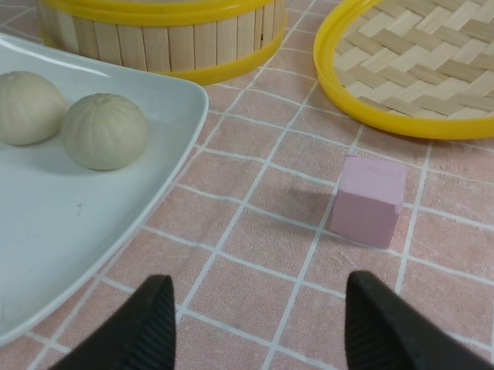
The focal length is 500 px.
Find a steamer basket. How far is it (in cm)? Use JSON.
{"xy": [190, 27], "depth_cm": 37.0}
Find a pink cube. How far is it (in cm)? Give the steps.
Location: (368, 203)
Edge pixels: (359, 241), (379, 159)
Span in the image = sqrt((379 - 359)^2 + (241 - 159)^2) = 84 px
Actual span: about 4.8 cm
Depth = focal length * actual span / span in the image = 500 * 4.8 / 84 = 28.6 cm
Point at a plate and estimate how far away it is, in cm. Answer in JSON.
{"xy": [4, 223], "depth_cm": 28.6}
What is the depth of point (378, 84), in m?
0.398
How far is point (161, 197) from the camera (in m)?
0.307
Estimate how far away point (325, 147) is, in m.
0.348
